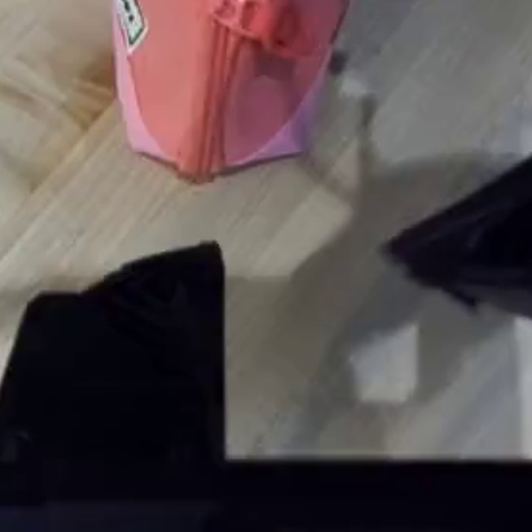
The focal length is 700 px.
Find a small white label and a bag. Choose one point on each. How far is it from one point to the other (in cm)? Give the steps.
Small white label: at (131, 14), depth ~ 25.9 cm
Bag: at (223, 31), depth ~ 21.8 cm
Offset across the image ~ 3.8 cm
Depth offset = 25.9 - 21.8 = 4.1 cm
Distance = sqrt(offset across the image**2 + depth offset**2) = sqrt(3.8**2 + 4.1**2) = 5.6 cm
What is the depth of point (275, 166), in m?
0.304
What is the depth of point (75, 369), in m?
0.144
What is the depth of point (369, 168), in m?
0.308
